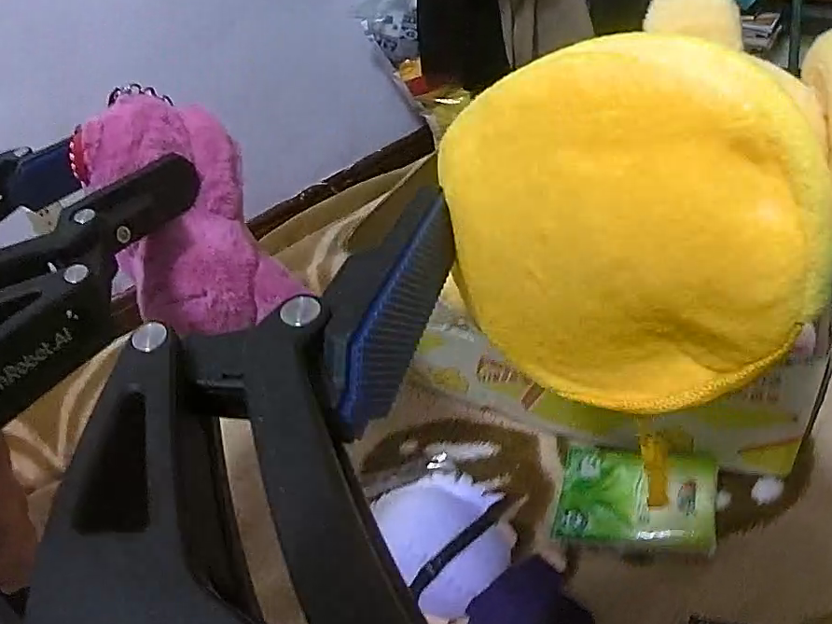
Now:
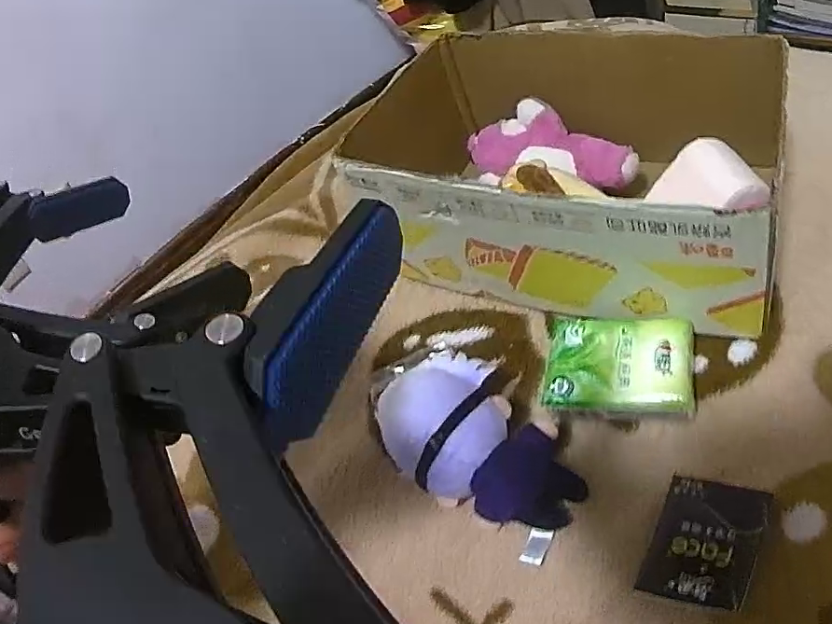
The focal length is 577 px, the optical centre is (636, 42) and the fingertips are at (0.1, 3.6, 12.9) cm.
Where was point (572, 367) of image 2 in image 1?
[587, 500]
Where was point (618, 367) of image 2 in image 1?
[638, 504]
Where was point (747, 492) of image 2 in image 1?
out of view
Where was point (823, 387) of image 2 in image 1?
out of view
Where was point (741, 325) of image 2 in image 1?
[770, 464]
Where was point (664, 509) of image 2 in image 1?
out of view
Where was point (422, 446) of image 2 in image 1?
[417, 568]
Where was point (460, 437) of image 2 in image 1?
[459, 565]
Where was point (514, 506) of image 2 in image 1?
out of view
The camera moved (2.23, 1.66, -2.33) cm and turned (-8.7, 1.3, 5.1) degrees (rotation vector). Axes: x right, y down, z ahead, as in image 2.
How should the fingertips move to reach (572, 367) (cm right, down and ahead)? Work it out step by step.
Match in image 1: (587, 500)
Lens distortion: too large to triangulate
Depth by eye ≈ 25.7 cm
Right of the camera ≈ -3.2 cm
Down from the camera ≈ 16.4 cm
From the fingertips = (right, down, depth) − fingertips = (-3.2, 16.4, 25.7) − (0.1, 3.6, 12.9) = (-3.3, 12.8, 12.8) cm
Between the fingers? no
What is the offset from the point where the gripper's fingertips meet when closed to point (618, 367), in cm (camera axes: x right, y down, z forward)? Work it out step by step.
Match in image 1: (638, 504)
Lens distortion: too large to triangulate
Depth by eye ≈ 25.4 cm
Right of the camera ≈ -0.9 cm
Down from the camera ≈ 16.2 cm
From the fingertips = (right, down, depth) − fingertips = (-0.9, 16.2, 25.4) − (0.1, 3.6, 12.9) = (-1.0, 12.6, 12.5) cm
Between the fingers? no
